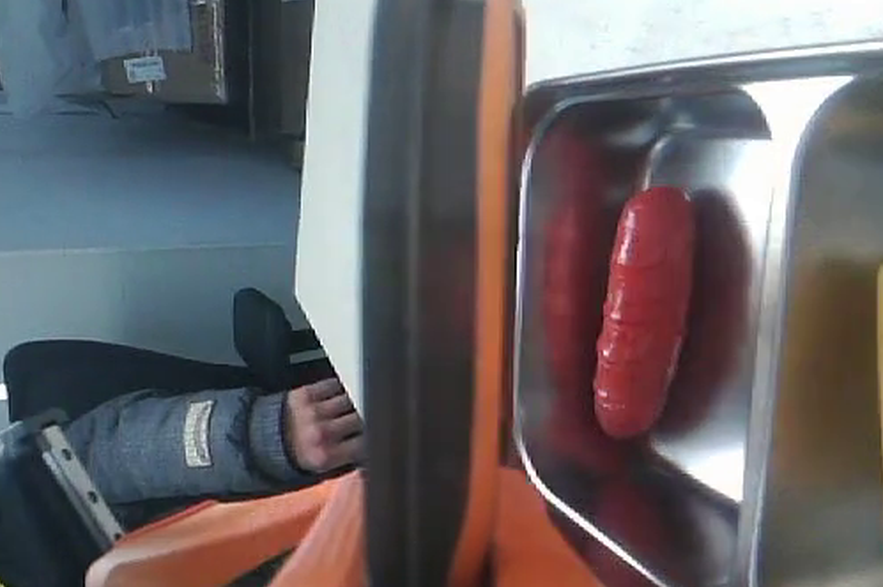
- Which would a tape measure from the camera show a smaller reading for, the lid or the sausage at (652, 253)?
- The lid.
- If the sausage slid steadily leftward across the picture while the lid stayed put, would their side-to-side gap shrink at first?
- Yes.
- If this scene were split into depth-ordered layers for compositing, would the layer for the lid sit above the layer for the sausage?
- Yes.
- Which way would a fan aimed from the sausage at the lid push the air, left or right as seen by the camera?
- Left.
